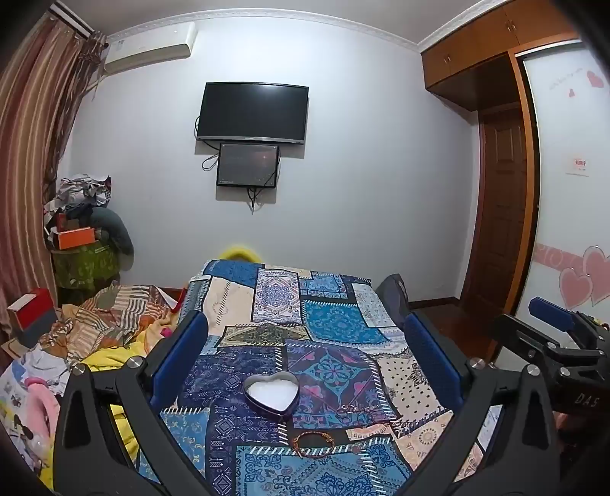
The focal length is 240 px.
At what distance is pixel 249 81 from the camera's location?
1346 millimetres

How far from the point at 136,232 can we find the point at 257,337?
4.859ft

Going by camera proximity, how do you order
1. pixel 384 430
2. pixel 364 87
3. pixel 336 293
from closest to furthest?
pixel 384 430 < pixel 336 293 < pixel 364 87

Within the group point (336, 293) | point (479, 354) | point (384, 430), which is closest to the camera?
point (384, 430)

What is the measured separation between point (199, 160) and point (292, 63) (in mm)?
1000

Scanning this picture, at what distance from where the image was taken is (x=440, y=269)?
1968mm

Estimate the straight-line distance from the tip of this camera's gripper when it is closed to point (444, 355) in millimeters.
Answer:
79

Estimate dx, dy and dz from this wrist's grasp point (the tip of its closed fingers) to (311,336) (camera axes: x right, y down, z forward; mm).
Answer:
(14, 209, 472)

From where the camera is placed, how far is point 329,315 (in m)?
0.80

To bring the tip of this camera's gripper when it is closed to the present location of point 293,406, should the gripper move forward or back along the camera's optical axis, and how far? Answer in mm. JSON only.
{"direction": "forward", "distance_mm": 199}

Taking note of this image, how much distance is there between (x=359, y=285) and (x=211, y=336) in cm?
66.0

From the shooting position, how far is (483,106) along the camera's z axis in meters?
1.46

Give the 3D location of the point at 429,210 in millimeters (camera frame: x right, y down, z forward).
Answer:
(1061, -310, 1802)

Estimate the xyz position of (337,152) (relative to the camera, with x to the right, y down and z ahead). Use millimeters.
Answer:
(228, -671, 1571)

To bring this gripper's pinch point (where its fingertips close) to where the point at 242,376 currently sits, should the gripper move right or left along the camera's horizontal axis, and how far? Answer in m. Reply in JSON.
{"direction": "left", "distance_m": 0.123}

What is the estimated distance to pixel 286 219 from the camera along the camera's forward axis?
1.62m

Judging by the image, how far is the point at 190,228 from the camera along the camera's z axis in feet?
4.95

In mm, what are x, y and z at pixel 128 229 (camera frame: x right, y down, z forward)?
(-1352, -129, 1403)

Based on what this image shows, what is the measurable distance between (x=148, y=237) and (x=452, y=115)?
9.291 feet

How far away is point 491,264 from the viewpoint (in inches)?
62.92

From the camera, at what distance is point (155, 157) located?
134.3cm

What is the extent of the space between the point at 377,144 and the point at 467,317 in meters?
1.79

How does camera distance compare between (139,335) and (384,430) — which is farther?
(139,335)

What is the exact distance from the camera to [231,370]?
404 millimetres

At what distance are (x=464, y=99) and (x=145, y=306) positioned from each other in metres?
2.85

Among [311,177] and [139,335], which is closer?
[139,335]

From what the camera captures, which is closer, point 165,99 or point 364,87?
point 165,99
